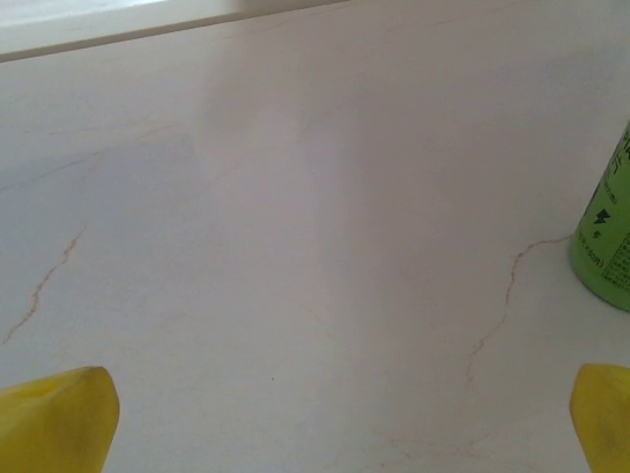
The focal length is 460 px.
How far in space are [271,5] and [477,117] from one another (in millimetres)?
246

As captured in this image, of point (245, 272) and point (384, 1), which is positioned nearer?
point (245, 272)

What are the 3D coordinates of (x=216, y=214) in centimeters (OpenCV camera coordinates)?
(-4.9, -1.1, 23.0)

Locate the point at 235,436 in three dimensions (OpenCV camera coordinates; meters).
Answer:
(-0.027, 0.069, 0.159)

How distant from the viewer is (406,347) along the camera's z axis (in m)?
0.173

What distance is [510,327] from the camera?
0.173 metres

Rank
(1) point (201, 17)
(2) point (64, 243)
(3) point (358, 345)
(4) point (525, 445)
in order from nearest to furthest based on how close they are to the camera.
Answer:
(4) point (525, 445), (3) point (358, 345), (2) point (64, 243), (1) point (201, 17)

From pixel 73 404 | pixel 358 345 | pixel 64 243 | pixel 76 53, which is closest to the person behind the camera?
pixel 73 404

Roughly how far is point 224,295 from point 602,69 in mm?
271

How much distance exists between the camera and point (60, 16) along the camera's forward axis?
0.383 metres

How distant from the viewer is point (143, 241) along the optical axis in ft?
0.733

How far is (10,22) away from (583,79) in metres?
0.442

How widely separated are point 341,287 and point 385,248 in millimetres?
29

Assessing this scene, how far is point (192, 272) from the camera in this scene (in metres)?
0.207

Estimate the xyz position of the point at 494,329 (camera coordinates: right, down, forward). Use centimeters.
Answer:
(6.9, 3.6, 17.3)

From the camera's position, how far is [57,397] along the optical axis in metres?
0.080

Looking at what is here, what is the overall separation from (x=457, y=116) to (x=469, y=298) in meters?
0.126

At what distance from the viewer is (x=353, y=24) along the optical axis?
0.352 meters

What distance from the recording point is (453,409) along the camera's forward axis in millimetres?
156

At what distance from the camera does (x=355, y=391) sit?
16.4 centimetres

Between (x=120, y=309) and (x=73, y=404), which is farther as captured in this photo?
(x=120, y=309)

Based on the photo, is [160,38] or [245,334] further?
[160,38]

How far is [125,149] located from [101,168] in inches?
0.72
